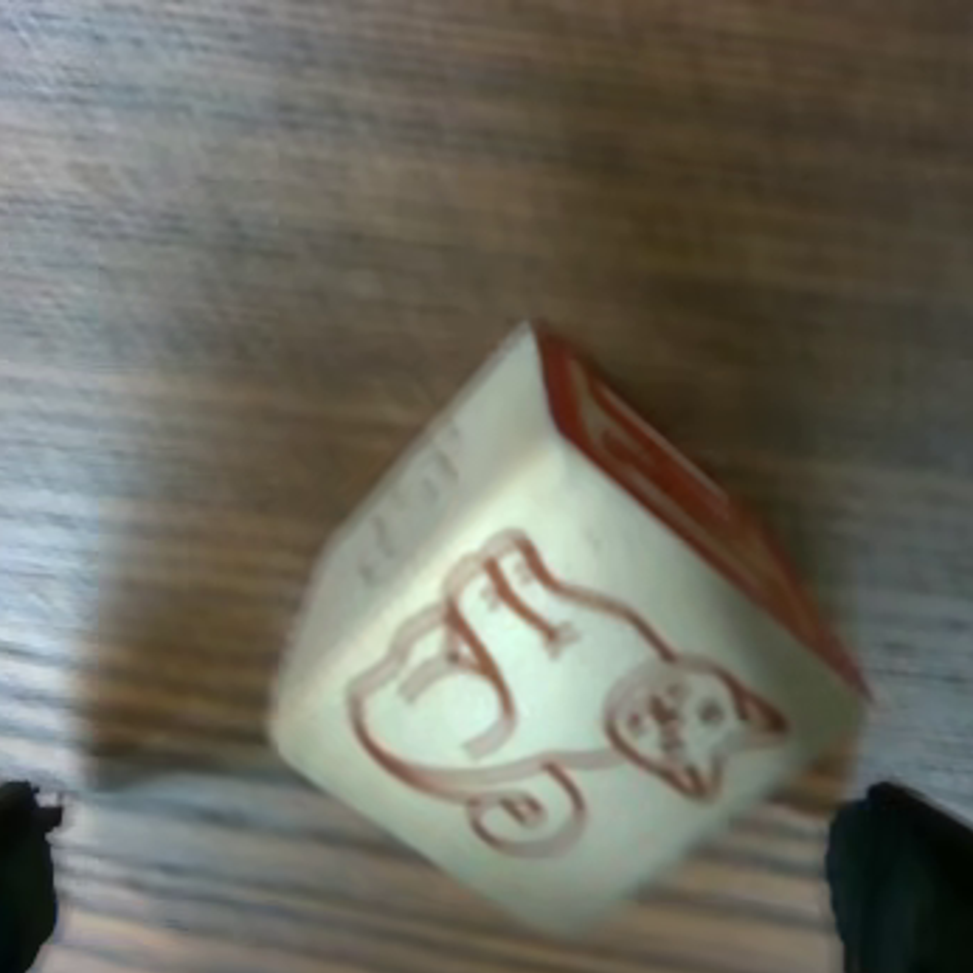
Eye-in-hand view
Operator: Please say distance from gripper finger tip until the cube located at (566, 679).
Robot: ~3.4 cm
